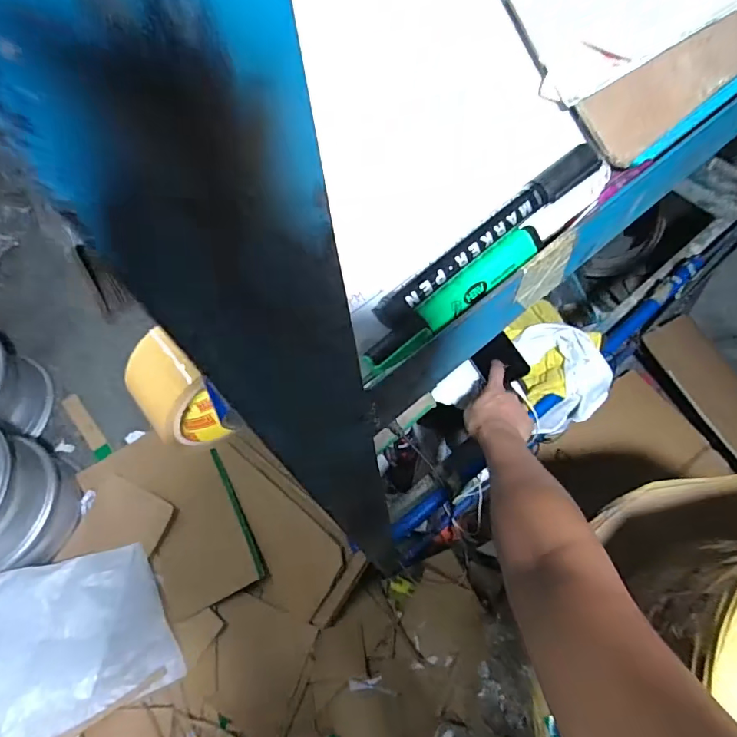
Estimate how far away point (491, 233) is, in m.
0.231
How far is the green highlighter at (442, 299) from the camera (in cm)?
23.3
